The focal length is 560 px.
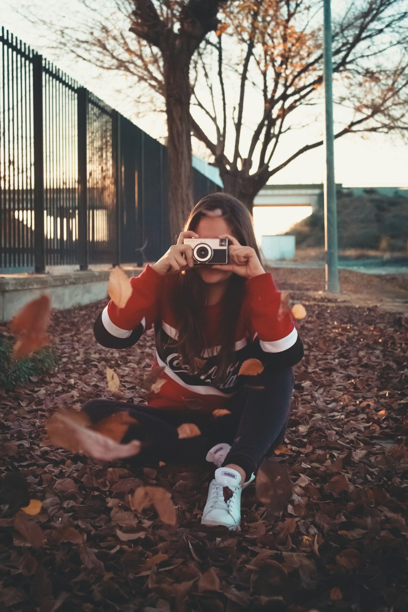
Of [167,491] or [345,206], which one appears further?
[345,206]

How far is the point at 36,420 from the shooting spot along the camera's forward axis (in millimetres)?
3094

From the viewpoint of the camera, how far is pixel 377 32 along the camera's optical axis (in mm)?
12773

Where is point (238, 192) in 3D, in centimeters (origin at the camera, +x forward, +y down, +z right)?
(1480, -299, 90)

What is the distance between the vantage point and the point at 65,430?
278cm

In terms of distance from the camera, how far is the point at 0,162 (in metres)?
5.39

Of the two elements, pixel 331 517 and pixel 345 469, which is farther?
pixel 345 469

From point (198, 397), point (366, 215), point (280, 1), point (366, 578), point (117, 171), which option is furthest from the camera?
point (366, 215)

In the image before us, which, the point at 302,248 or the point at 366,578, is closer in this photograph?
the point at 366,578

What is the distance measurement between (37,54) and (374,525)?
602 centimetres

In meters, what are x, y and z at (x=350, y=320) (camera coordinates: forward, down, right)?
(6.96, 0.19, 1.82)

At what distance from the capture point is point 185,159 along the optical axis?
8062mm

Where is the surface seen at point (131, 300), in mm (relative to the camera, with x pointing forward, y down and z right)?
(2244, -20, -289)

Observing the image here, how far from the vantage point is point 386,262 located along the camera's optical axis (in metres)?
26.8

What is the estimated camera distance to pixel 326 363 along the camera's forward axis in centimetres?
473

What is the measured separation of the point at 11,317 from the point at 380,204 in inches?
1502

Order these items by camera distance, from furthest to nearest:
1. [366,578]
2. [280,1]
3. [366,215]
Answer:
[366,215] > [280,1] > [366,578]

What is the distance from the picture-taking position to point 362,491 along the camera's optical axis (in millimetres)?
2195

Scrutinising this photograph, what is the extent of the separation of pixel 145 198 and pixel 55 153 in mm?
3868

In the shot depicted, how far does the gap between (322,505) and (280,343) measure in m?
0.63

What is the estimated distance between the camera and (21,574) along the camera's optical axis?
164 centimetres

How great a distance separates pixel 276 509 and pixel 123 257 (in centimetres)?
753

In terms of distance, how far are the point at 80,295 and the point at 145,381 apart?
13.8 ft
